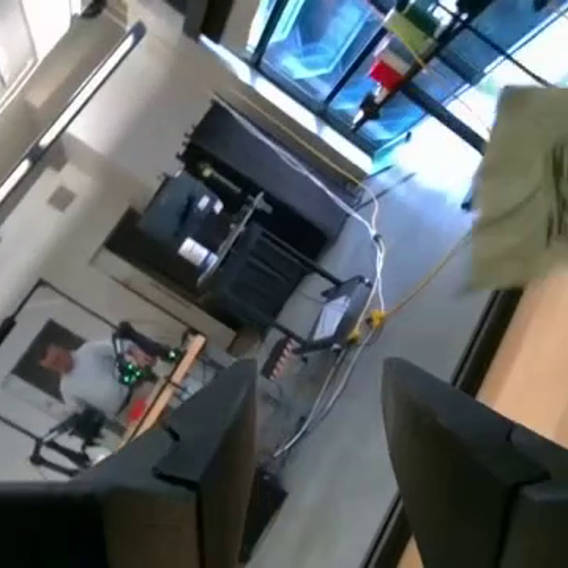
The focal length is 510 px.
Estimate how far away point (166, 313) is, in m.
3.860
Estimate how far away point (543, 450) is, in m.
0.065
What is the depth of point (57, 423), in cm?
325.4
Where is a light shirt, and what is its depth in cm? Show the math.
Position in the image: (92, 388)
Opposite edges: (85, 406), (112, 347)
Size in pixels = sqrt((112 - 85)^2 + (406 - 347)^2) = 65 px
Actual size ≈ 39.8 cm
Distance from the camera = focal length * actual size / size in pixels = 510 * 39.8 / 65 = 312.3 cm
